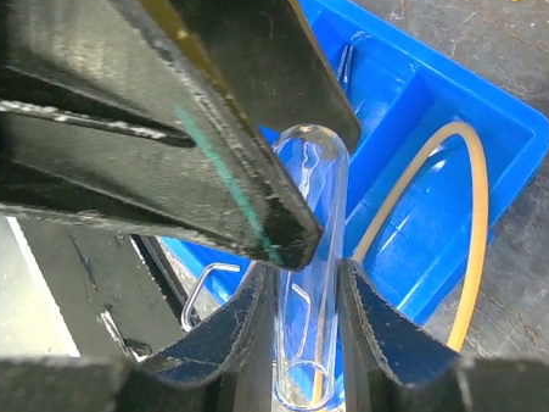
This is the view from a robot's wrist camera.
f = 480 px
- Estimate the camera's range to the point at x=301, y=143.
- 5.3 in.
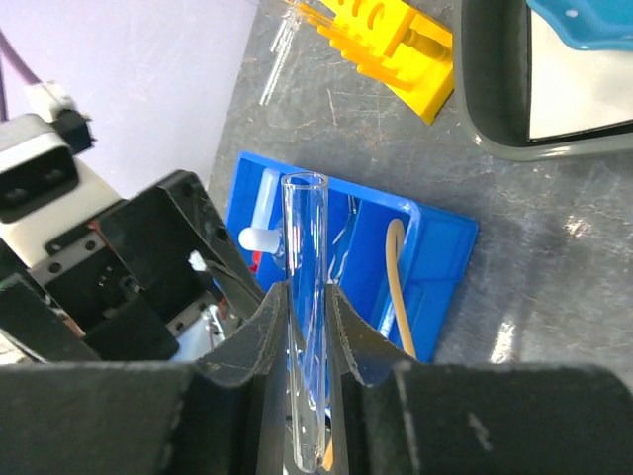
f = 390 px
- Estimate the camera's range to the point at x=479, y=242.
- 13.0 in.
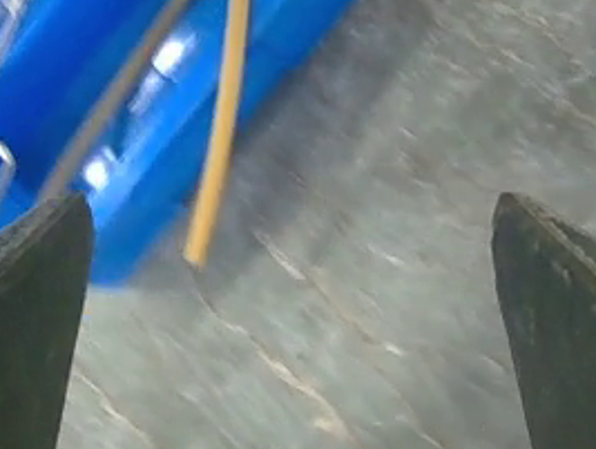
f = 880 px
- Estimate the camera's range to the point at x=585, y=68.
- 14.6 in.
